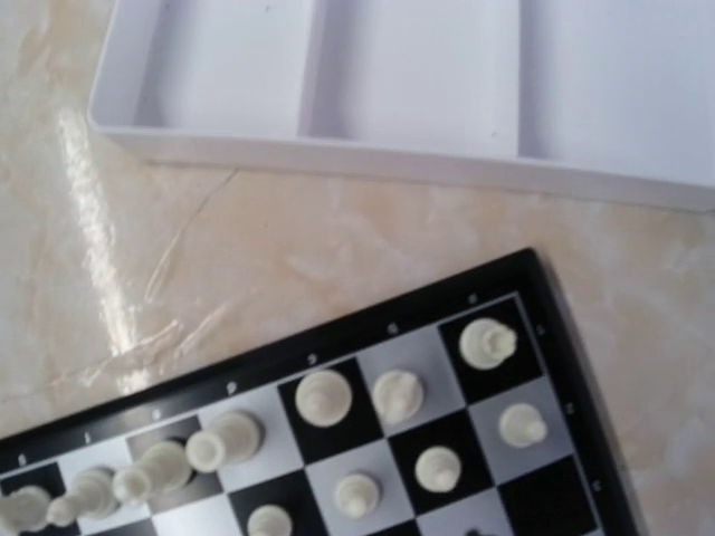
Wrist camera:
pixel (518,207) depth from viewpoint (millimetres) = 230
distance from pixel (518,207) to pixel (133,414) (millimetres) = 175
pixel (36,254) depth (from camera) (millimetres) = 235
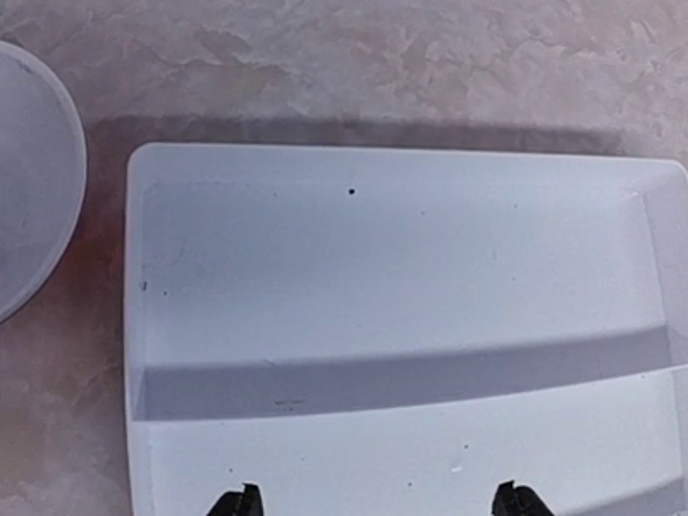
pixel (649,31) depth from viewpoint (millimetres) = 346
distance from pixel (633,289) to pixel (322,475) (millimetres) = 183
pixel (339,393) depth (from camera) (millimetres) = 250
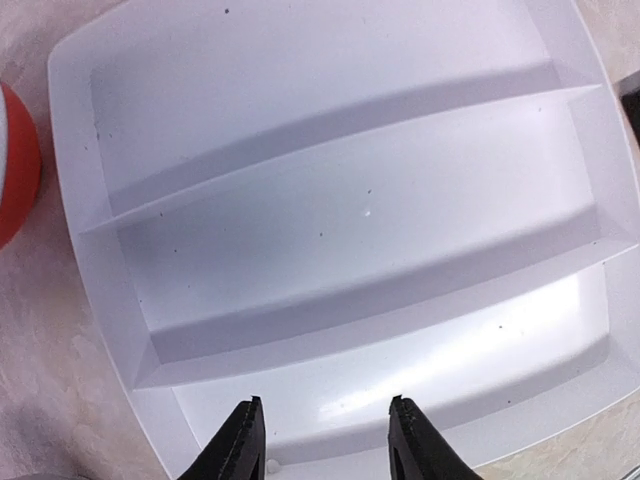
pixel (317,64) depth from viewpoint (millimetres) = 159
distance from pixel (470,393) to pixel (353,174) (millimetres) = 132
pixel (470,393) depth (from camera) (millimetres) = 169
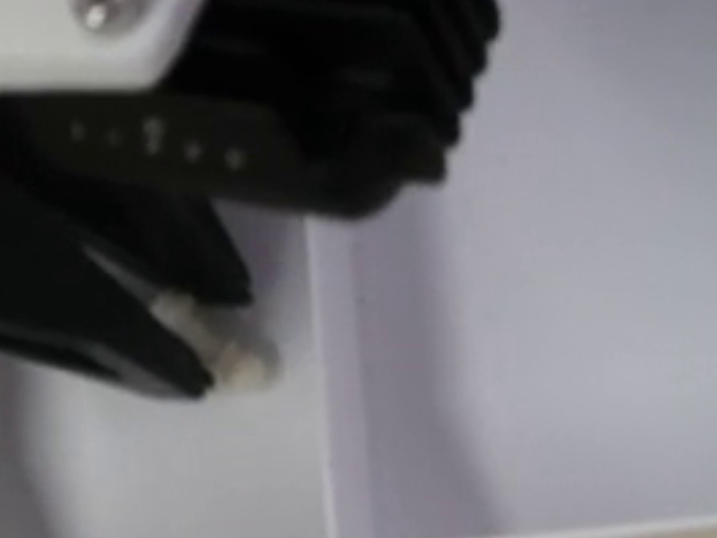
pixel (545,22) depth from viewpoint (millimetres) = 268
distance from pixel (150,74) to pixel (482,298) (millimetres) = 132
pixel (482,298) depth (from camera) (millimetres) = 256
